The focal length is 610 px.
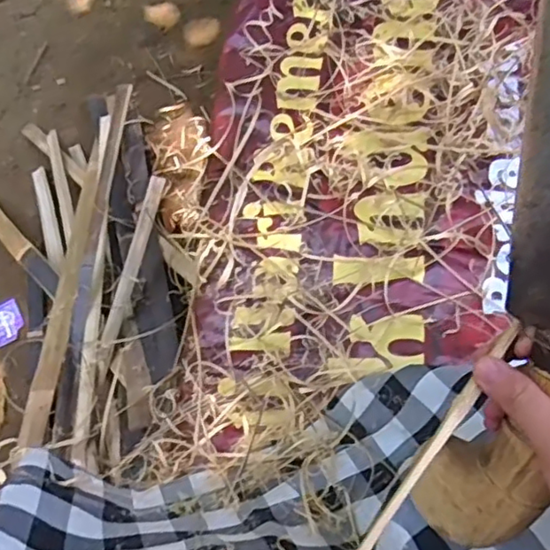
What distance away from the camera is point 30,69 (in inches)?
53.87

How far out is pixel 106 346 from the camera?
0.928 m

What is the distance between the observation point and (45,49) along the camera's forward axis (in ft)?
4.573

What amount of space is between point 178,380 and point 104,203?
45.3cm

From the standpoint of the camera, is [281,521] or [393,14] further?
[393,14]

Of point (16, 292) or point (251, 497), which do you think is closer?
point (251, 497)

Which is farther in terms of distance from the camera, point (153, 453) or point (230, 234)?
point (230, 234)

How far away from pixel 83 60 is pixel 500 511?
1.341 m

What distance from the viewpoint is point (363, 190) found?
2.356 feet

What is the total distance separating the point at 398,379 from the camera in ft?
1.913

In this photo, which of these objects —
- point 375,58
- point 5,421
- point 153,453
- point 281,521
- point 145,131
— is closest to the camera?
point 281,521

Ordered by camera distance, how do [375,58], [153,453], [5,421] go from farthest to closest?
[5,421], [375,58], [153,453]

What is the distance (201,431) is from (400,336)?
9.10 inches

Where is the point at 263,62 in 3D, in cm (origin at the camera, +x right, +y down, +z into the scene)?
(-1.5, -28.0, 80.4)

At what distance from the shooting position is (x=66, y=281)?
3.319 ft

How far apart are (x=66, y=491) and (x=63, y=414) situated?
466mm

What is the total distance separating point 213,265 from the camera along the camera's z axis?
710 mm

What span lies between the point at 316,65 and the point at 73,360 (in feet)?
1.893

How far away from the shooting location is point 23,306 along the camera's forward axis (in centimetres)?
115.1

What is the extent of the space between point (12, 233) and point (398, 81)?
2.476 feet

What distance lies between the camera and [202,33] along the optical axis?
4.645 ft

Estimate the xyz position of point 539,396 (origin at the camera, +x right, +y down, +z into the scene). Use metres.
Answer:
(0.128, 0.058, 0.290)

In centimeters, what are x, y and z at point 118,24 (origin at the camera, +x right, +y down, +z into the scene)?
(-36.8, -58.8, 143.4)
